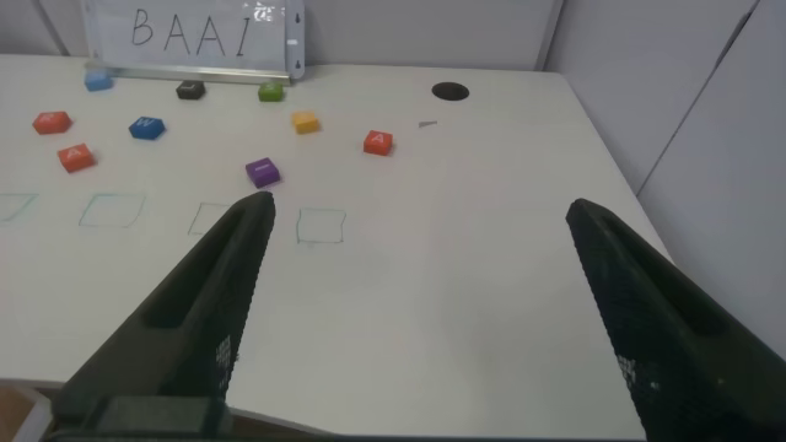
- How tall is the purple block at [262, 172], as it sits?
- 0.016 m
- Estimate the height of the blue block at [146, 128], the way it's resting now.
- 0.018 m
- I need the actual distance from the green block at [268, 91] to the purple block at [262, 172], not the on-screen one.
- 0.188 m
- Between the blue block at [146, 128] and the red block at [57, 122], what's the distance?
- 0.124 m
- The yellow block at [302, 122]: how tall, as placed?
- 0.016 m
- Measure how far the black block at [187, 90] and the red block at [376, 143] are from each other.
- 0.307 m
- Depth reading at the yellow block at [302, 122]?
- 0.529 m
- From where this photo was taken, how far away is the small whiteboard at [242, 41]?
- 0.609 m
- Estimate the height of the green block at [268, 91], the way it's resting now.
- 0.018 m
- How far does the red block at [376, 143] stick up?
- 0.015 m
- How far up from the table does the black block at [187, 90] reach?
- 0.018 m
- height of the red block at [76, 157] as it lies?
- 0.017 m
